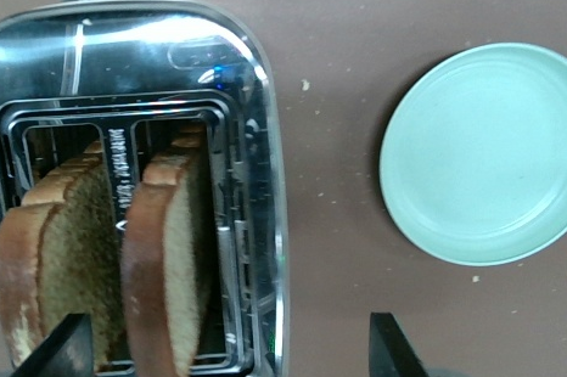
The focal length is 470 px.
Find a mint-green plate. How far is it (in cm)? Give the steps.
Pixel: (494, 155)
Edges: (494, 44), (494, 264)
Size in the image = 264 − 44 = 220 px
Physical size ≈ 19.9 cm
Distance from the camera = focal length × physical size / size in the image = 470 × 19.9 / 220 = 42.5 cm
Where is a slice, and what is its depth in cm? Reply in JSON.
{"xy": [169, 254], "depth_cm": 20.6}
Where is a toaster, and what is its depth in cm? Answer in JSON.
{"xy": [83, 69], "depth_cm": 21.4}
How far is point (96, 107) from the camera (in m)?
0.22
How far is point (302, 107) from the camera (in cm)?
40.9
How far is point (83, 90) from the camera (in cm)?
21.6
